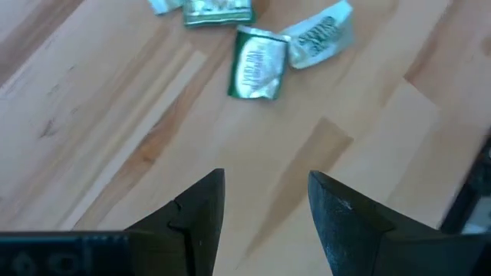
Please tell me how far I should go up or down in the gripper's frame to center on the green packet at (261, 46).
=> Up: 2.3 in
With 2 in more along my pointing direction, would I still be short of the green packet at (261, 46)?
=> Yes
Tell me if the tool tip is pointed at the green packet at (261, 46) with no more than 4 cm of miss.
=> No
